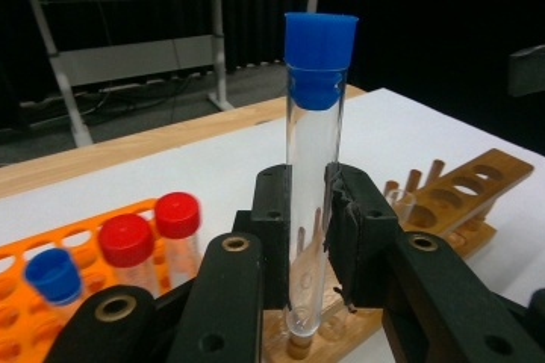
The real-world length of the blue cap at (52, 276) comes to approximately 0.9 inches.
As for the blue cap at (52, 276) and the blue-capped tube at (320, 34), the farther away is the blue cap.
